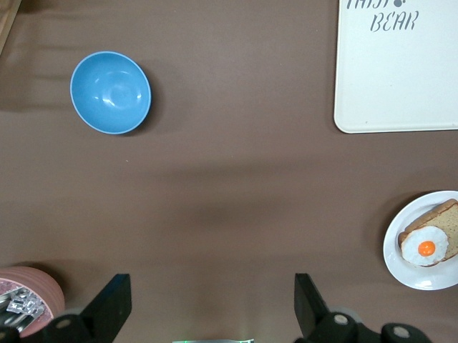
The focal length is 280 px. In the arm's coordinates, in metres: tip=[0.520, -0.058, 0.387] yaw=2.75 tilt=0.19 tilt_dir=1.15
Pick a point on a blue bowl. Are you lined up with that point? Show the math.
Blue bowl: at (111, 93)
Going straight down, the gripper lands at: (226, 152)
Offset right in the picture ~ -0.207 m
Offset up in the picture ~ 0.115 m
Picture right, in the arm's axes = (cos(yaw), sin(yaw)) = (cos(2.75), sin(2.75)) = (-0.924, 0.382)
Picture up, in the arm's axes = (-sin(yaw), cos(yaw)) = (-0.382, -0.924)
Move = offset right * picture right + offset up * picture up = -0.207 * (-0.924, 0.382) + 0.115 * (-0.382, -0.924) = (0.147, -0.185) m
New position = tip + move = (0.520, -0.058) + (0.147, -0.185) = (0.667, -0.243) m
Length of the move = sqrt(0.147**2 + (-0.185)**2) = 0.236 m
Lined up (within 0.02 m)? 0.236 >= 0.02, so no
